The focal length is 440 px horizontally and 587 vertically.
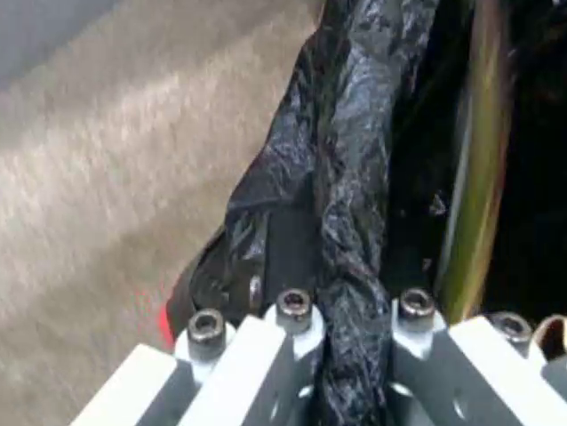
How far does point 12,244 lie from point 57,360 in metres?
0.09

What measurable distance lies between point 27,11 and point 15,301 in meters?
0.19

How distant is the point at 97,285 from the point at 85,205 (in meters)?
0.06

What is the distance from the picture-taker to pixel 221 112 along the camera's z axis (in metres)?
0.49

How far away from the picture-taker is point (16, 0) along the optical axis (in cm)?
35.4

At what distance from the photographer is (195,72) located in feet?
1.66

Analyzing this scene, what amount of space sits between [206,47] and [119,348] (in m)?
0.29

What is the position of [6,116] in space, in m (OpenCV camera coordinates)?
(-0.256, -0.068, 0.402)

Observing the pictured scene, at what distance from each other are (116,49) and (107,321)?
0.782 ft

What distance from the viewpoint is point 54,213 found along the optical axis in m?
0.38

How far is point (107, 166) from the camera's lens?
1.373 ft

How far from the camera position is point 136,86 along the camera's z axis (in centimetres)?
46.8

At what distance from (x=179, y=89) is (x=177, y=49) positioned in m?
0.05

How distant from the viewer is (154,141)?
1.469ft

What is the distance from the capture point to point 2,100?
1.331 ft

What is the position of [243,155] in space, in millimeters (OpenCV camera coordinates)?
(-44, -48, 480)

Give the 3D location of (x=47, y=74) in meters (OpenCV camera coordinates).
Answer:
(-0.236, -0.104, 0.433)

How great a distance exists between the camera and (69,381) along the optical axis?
334 millimetres
